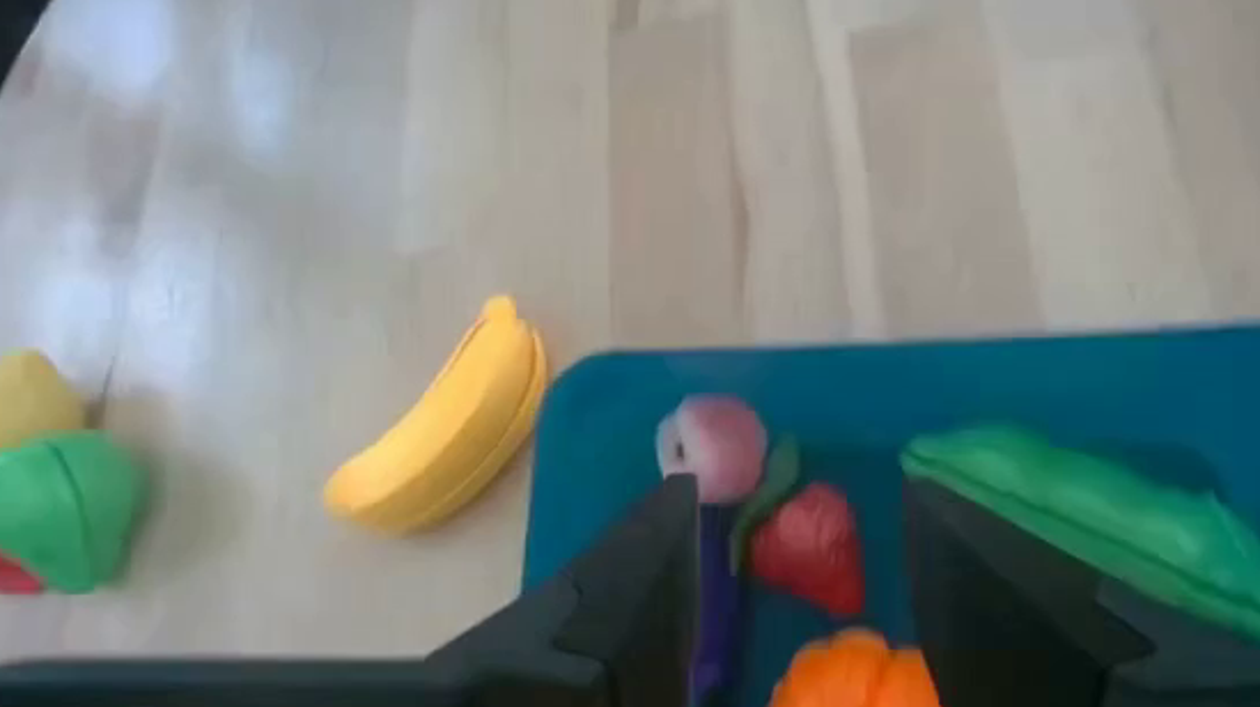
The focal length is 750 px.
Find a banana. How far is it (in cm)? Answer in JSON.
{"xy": [425, 469], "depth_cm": 24.2}
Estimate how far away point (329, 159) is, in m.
0.323
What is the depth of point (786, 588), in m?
0.213
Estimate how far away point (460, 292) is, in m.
0.287
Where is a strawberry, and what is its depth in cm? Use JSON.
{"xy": [806, 540], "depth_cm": 20.3}
